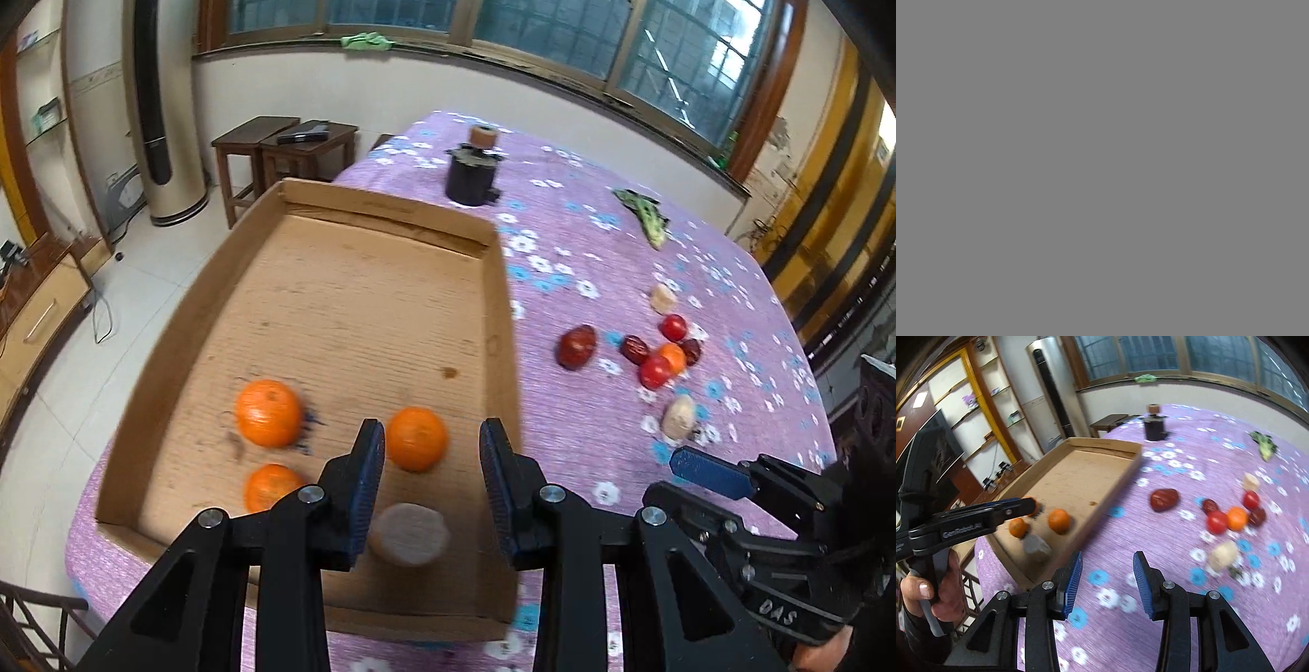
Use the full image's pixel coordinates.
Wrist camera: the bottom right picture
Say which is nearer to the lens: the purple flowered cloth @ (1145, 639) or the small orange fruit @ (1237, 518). The purple flowered cloth
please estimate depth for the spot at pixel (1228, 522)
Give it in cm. About 15.8 cm
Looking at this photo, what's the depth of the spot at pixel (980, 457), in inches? About 53.6 in
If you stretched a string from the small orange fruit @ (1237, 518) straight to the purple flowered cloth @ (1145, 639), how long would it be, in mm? About 178 mm
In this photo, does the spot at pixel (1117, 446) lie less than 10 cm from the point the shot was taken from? No
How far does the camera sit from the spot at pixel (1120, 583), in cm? About 16.7 cm
